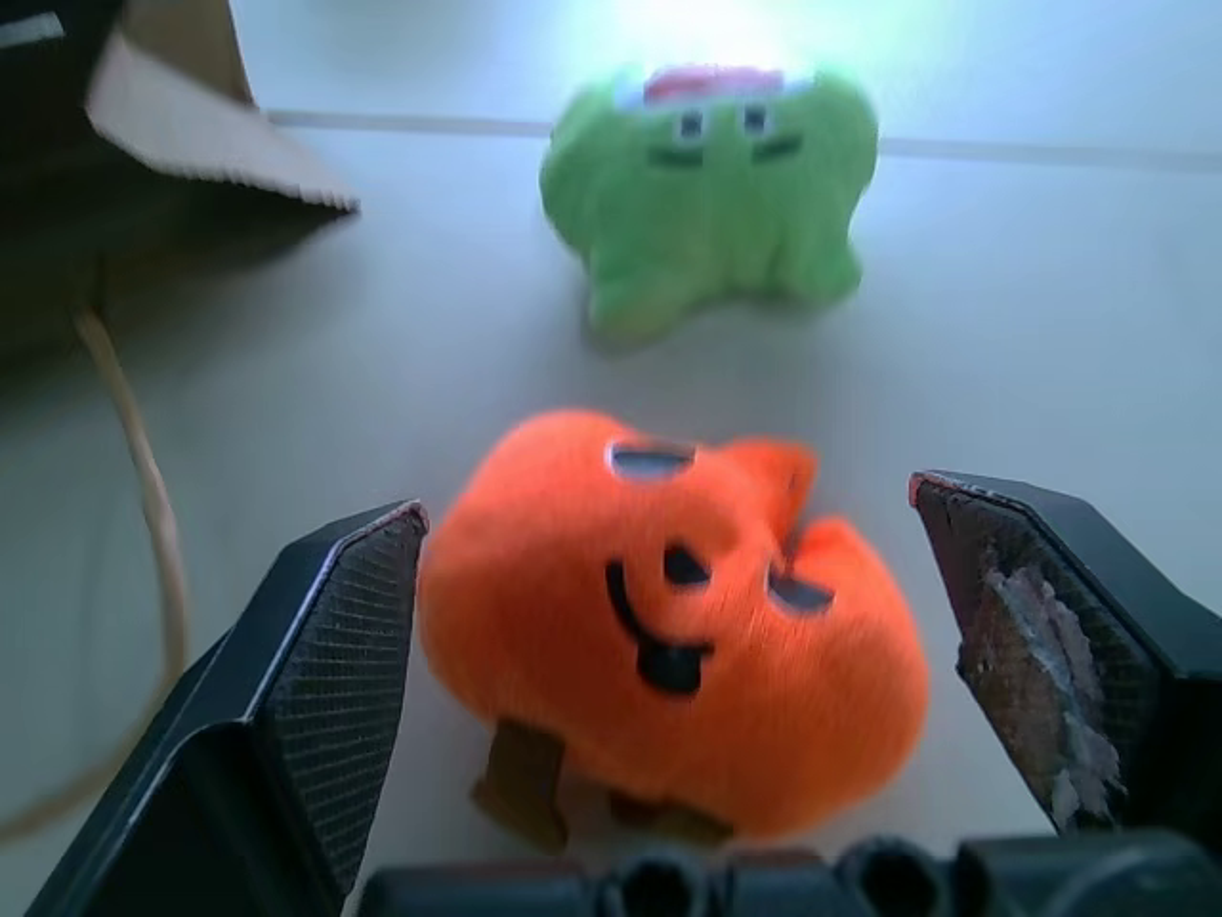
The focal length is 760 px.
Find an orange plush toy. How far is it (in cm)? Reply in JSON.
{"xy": [669, 621], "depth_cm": 11.4}
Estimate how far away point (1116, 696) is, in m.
0.064
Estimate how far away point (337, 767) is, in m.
0.072
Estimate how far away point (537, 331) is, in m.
0.207
